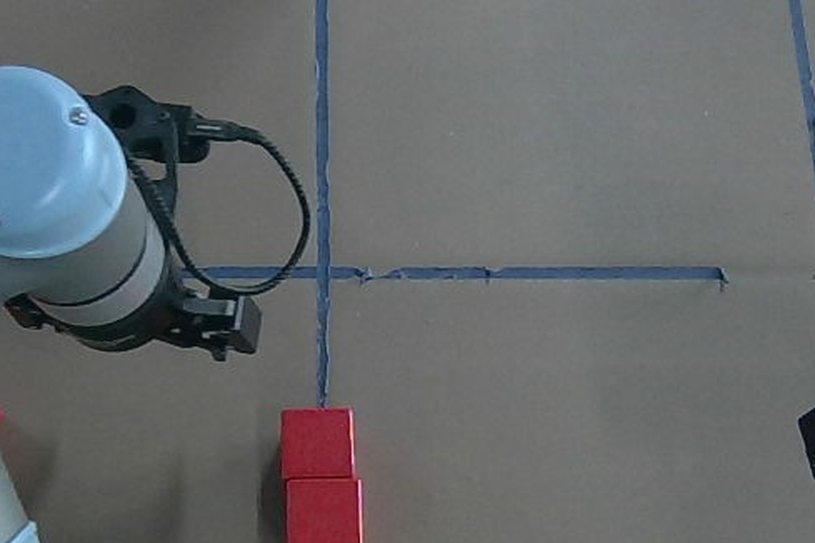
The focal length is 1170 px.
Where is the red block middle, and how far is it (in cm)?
(315, 440), 79.5 cm
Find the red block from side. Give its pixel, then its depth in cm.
(324, 515), 77.9 cm
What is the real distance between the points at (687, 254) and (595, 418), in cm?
16.0
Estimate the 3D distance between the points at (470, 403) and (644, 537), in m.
0.16
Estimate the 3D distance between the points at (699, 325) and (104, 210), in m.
0.54
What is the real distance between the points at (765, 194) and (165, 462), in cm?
51.7
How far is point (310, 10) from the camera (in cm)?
98.4
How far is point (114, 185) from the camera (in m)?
0.50
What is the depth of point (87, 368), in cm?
87.0
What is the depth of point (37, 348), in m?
0.87
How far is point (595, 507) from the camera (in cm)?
83.1
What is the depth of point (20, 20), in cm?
98.0
